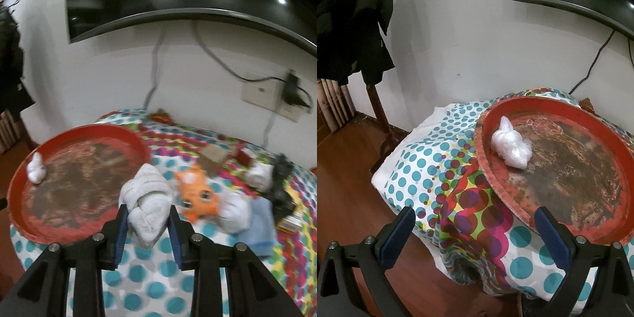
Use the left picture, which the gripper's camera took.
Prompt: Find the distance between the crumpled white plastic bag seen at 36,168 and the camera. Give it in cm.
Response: I'd estimate 25.8 centimeters.

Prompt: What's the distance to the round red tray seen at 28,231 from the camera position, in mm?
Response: The round red tray seen at 28,231 sits about 150 millimeters away.

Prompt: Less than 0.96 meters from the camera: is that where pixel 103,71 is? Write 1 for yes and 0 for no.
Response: 1

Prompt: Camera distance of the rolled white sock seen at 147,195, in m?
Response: The depth is 0.111 meters.

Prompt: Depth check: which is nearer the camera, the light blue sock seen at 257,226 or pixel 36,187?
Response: The closer one is the light blue sock seen at 257,226.

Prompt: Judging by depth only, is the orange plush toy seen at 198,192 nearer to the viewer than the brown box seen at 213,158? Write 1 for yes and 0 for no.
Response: 1

